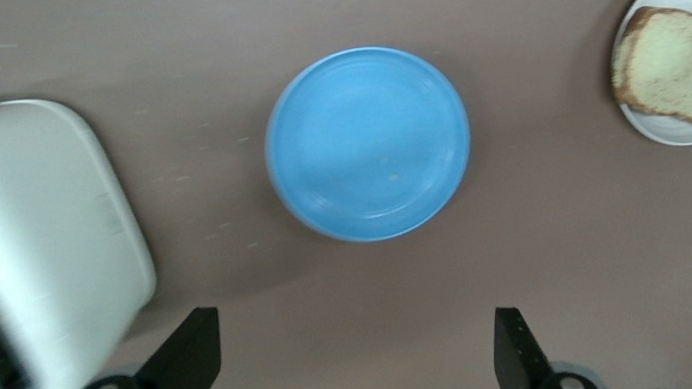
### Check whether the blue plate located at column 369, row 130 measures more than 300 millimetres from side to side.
No

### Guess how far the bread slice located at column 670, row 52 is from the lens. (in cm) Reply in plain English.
The depth of the bread slice located at column 670, row 52 is 48.7 centimetres.

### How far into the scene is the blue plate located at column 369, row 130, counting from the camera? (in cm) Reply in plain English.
From the viewpoint of this photo, the blue plate located at column 369, row 130 is 47.8 centimetres away.

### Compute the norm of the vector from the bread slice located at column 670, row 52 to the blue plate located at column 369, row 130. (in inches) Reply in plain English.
A straight line from the bread slice located at column 670, row 52 to the blue plate located at column 369, row 130 would be 12.9 inches long.

